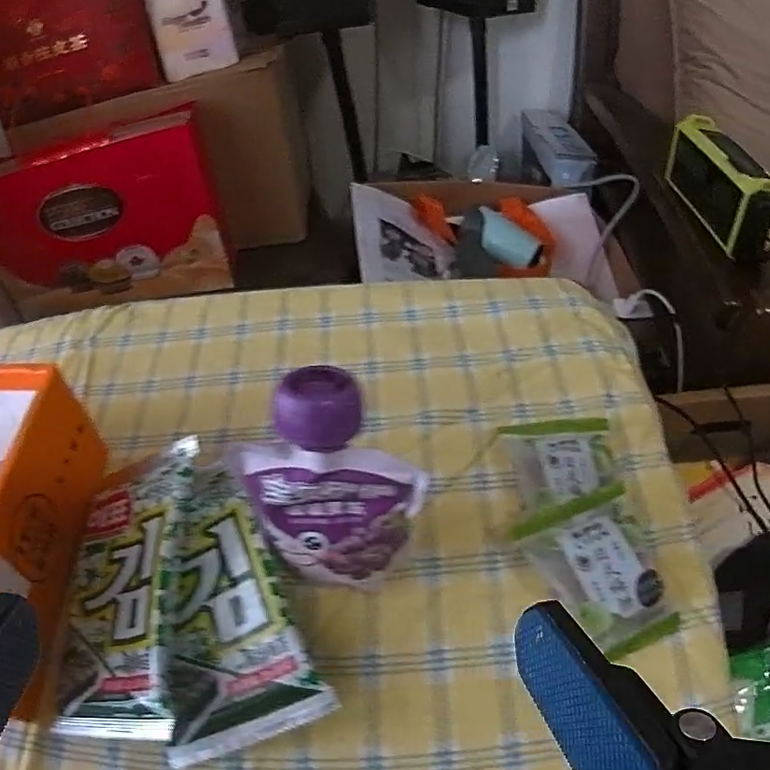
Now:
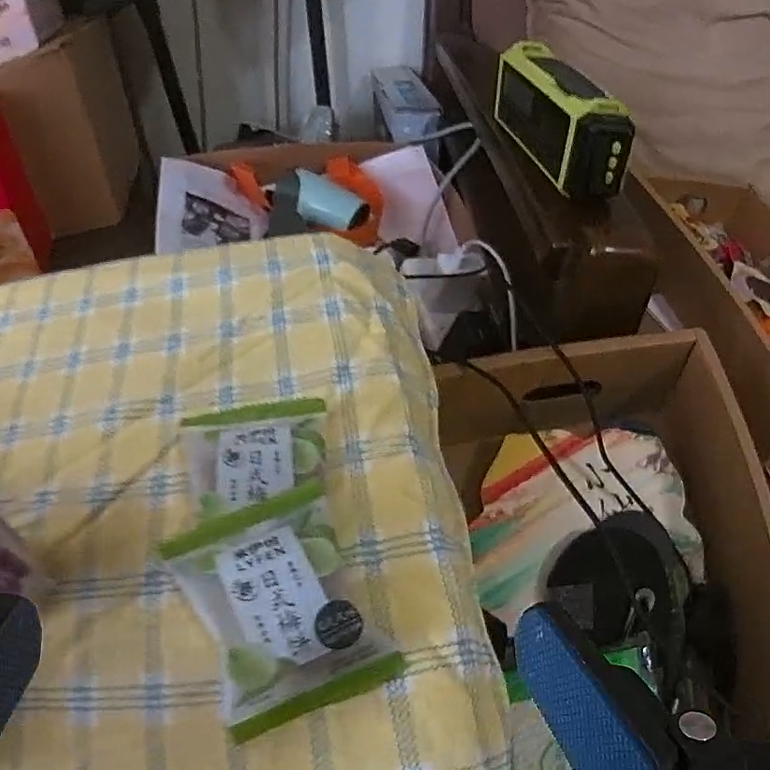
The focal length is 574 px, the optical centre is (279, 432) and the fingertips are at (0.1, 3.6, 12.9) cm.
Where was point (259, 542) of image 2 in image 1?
[588, 526]
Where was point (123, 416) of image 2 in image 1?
[437, 421]
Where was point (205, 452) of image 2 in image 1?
[528, 455]
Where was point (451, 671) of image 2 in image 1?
[710, 627]
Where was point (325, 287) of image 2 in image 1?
[579, 326]
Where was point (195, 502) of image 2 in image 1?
[526, 495]
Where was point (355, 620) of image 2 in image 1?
[658, 585]
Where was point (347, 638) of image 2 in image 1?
[653, 599]
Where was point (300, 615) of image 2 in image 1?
[625, 581]
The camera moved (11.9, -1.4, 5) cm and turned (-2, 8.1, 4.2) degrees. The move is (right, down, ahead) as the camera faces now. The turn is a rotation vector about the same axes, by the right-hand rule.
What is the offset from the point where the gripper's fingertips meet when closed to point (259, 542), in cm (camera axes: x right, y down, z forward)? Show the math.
In image 1: (588, 526)
Lens distortion: too large to triangulate
Depth by eye ≈ 20.8 cm
Right of the camera = (x - centre x) * depth / focal length = (259 - 279) * 20.8 / 574 = -0.7 cm
Down from the camera = (y - centre y) * depth / focal length = (542 - 432) * 20.8 / 574 = 4.0 cm
Offset = (right, down, depth) - fingertips = (-0.7, 4.0, 20.8) - (0.1, 3.6, 12.9) = (-0.8, 0.4, 7.9) cm
Between the fingers? no
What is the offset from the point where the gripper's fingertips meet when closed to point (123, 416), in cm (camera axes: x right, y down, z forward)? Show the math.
In image 1: (437, 421)
Lens distortion: small
Without the rotation = (437, 421) rotated by (2, -8.1, -4.2) degrees = (351, 393)
Disparity in x = 351 - 123 = 228 px
Pixels from centre = 351 - 279 = 72 px
Depth = (focal length * move right - pixels from centre * move ahead) / disparity = (574 * 11.9 - 72 * 5) / 228 = (6830.6 - 360) / 228 = 6470.6 / 228 = 28.4 cm
Right of the camera ≈ -7.9 cm
Down from the camera ≈ -0.8 cm
Offset = (right, down, depth) - fingertips = (-7.9, -0.8, 28.4) - (0.1, 3.6, 12.9) = (-8.0, -4.4, 15.5) cm
Between the fingers? no
